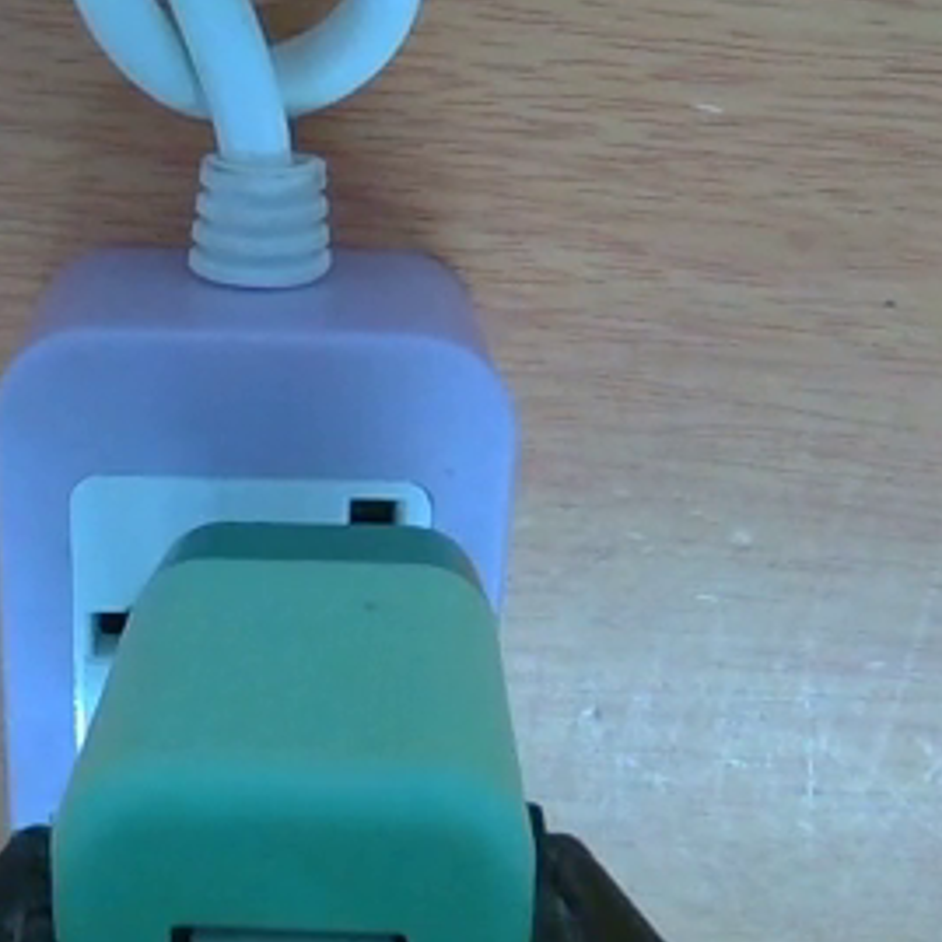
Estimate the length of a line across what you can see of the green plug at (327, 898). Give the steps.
Real size ≈ 2.5 cm
Opposite edges: (57, 898), (530, 898)
Apparent size = 530 - 57 = 473 px
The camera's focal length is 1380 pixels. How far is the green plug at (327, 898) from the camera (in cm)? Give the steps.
Distance = focal length · real size / apparent size = 1380 · 2.5 / 473 = 7.3 cm
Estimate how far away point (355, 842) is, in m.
0.07
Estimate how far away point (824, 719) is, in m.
0.17
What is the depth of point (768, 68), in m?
0.14
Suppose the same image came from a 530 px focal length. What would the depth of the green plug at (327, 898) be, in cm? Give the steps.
Distance = focal length · real size / apparent size = 530 · 2.5 / 473 = 2.8 cm
